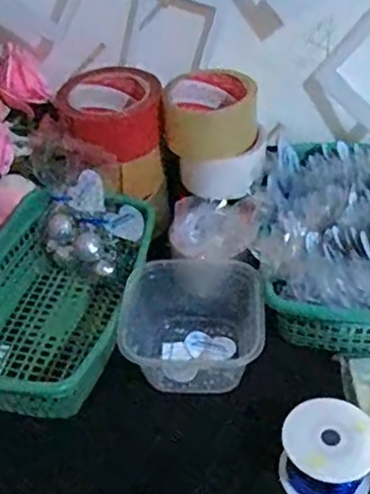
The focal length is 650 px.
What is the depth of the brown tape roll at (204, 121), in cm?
65.9
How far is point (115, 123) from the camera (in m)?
0.64
